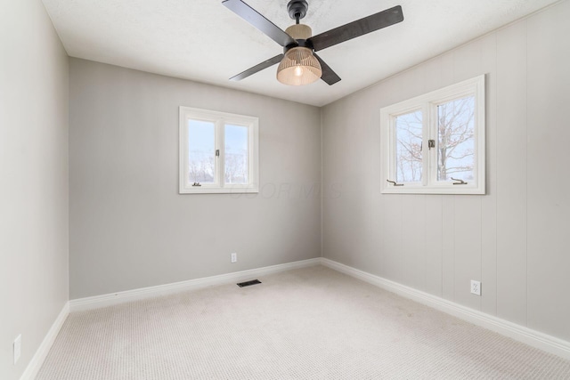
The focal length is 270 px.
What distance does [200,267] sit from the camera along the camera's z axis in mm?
3289

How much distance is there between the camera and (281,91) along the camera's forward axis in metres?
3.64

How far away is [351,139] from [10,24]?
332cm

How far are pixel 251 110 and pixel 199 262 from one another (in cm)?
209

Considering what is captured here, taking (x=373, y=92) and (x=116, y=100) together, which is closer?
(x=116, y=100)

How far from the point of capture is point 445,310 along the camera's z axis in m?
2.60

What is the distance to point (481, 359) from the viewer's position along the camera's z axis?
1883 millimetres

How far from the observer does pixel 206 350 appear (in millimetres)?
1990

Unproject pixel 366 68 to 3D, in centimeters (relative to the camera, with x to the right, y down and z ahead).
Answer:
(89, -133, 294)

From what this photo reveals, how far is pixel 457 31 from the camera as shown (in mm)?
2266

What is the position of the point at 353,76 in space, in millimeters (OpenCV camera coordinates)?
(800, -1329, 3166)

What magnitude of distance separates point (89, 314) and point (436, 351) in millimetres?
3035

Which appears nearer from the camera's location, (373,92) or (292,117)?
(373,92)

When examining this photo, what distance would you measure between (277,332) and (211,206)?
5.66 ft

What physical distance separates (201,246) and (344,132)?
2479mm

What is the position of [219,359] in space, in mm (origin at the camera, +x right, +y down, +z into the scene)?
(-458, 1183, 1884)

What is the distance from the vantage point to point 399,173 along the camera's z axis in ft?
10.4

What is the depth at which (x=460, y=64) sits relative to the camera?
249cm

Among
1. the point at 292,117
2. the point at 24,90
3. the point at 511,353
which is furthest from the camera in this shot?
the point at 292,117

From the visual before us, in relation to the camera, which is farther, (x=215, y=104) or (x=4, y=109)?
(x=215, y=104)

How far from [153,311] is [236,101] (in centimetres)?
262

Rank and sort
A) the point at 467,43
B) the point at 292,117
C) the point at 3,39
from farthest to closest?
the point at 292,117 > the point at 467,43 > the point at 3,39

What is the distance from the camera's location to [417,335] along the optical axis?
7.15 feet
